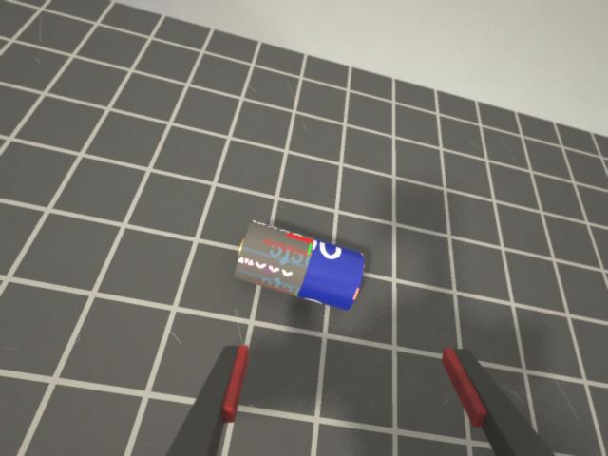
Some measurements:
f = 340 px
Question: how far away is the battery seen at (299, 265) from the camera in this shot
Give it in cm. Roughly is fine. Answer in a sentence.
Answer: The distance from the camera to the battery seen at (299, 265) is 14 centimeters.

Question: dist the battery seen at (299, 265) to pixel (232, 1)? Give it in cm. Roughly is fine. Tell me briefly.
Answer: Straight-line distance, the battery seen at (299, 265) to pixel (232, 1): 148 centimeters.

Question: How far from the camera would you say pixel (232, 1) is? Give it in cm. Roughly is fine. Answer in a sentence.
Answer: Pixel (232, 1) has a depth from the camera of 130 centimeters.

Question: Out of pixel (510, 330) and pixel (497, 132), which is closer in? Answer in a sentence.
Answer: Comparing pixel (510, 330) and pixel (497, 132), the smaller distance from the camera belongs to pixel (510, 330).

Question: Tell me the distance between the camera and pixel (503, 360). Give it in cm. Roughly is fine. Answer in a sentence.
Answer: The distance from the camera to pixel (503, 360) is 16 centimeters.

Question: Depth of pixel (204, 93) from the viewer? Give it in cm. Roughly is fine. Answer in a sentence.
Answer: Pixel (204, 93) appears at a camera distance of 20 centimeters.

